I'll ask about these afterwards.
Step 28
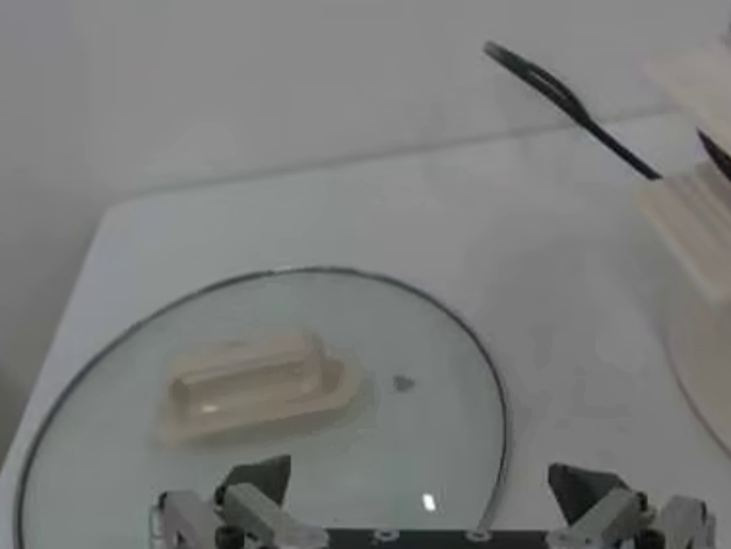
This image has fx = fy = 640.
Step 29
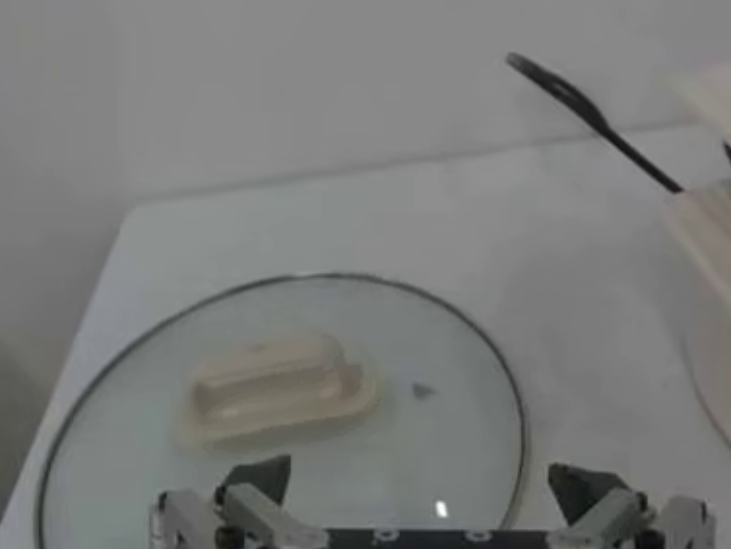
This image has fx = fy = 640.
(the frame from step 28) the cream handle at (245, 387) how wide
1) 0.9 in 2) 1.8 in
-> 2
